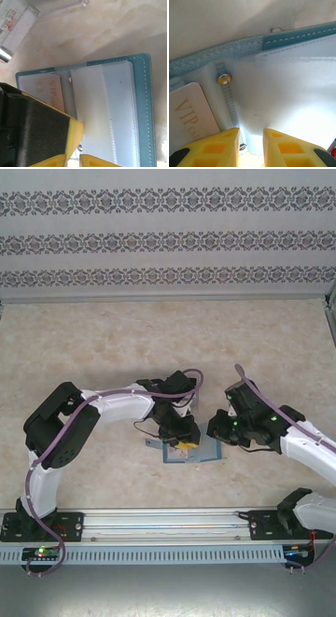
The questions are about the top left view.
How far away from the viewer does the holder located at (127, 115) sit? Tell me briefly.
The depth is 5.9 inches.
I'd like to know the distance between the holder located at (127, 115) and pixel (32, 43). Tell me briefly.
Close to 5.1 inches.
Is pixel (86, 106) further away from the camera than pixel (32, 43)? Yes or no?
No
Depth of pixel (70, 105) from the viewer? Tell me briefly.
Roughly 7.2 inches.
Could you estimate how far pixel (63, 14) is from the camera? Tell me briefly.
7.1 inches.
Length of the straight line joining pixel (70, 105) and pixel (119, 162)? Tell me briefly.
~2.8 inches
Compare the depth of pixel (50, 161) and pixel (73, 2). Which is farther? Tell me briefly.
Pixel (73, 2) is more distant.
